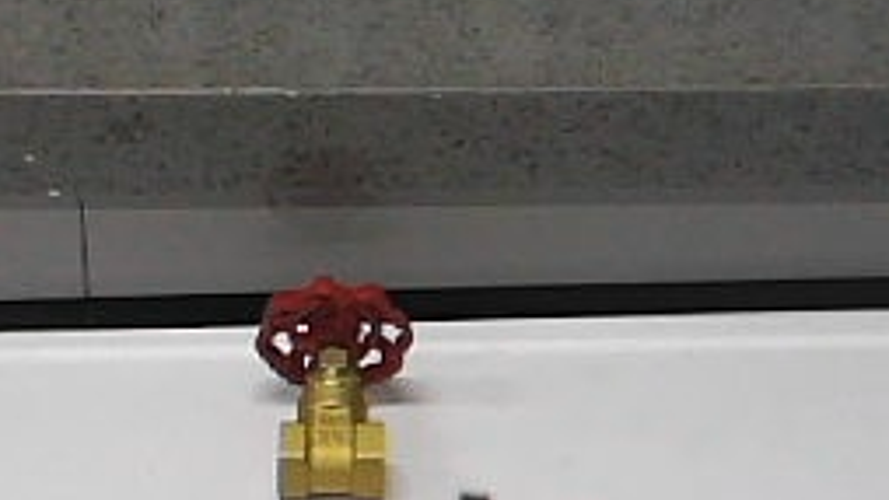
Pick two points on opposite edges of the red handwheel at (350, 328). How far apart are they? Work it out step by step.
Actual size ≈ 5.0 cm
Edge pixels: (260, 332), (410, 326)
Size in the image = sqrt((410 - 260)^2 + (332 - 326)^2) = 150 px
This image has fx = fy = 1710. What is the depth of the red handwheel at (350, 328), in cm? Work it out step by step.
Distance from the camera = focal length * actual size / size in the image = 1710 * 5.0 / 150 = 57.0 cm
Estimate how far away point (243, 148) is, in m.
0.574
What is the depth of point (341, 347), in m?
0.561
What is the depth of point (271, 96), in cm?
56.4
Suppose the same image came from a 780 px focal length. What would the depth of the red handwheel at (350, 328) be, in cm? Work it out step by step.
Distance from the camera = focal length * actual size / size in the image = 780 * 5.0 / 150 = 26.0 cm
